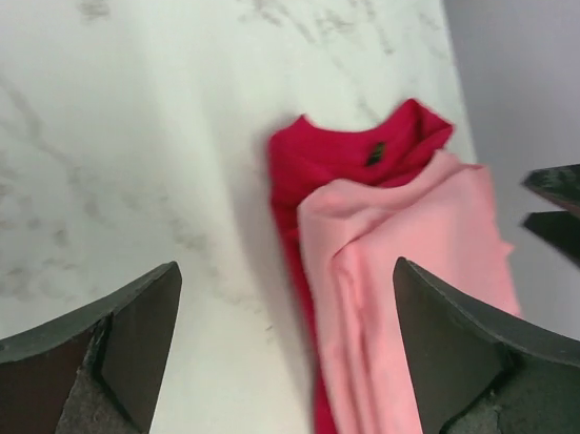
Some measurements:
Sideways move to line up with the pink cloth at column 435, row 220, please.
A) 9.4 centimeters to the left B) 9.4 centimeters to the right
Answer:
B
Question for the scene: gripper goes 16 centimeters ahead in its facing direction — is the pink cloth at column 435, row 220 still beyond it?
A) Yes B) No
Answer:
B
How deep is the small dark neck tag relative to the fingertips, in the gripper's pointing direction?
A) 33.3 centimeters B) 21.3 centimeters C) 8.7 centimeters D) 13.6 centimeters
Answer:
D
